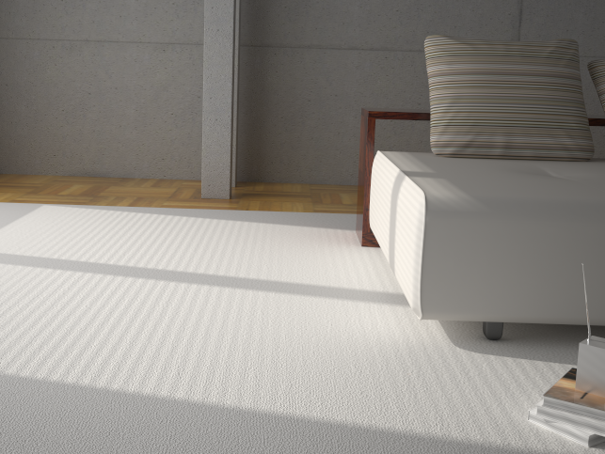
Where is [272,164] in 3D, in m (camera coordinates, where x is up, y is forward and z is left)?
(0.50, 6.73, 0.25)

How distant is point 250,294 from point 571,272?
1.27 metres

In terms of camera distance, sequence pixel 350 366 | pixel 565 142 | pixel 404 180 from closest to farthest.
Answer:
1. pixel 350 366
2. pixel 404 180
3. pixel 565 142

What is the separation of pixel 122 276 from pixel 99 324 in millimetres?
682

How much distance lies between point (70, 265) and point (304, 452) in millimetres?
2072

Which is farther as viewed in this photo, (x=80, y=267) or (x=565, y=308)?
(x=80, y=267)

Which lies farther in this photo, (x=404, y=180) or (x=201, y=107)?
(x=201, y=107)

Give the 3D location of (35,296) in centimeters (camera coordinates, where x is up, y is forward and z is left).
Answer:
(-27, 326, 105)

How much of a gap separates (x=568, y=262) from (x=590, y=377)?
0.66 meters

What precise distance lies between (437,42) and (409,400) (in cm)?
238

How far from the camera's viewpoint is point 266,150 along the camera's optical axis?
6711 millimetres

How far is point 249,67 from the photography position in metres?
6.58

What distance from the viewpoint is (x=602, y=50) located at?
260 inches

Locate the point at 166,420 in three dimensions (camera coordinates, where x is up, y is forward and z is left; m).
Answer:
(-0.50, 2.18, 0.36)

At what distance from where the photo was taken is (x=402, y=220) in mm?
3105

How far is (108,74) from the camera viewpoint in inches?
259

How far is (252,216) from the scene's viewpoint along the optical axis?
518 cm

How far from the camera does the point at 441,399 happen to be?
2401mm

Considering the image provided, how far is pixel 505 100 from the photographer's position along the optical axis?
13.2 ft

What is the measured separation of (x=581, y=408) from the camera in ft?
7.07

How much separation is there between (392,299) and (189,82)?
3.72 meters

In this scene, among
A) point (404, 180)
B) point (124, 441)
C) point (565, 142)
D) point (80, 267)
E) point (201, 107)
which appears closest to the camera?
point (124, 441)

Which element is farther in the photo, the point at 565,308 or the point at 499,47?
the point at 499,47
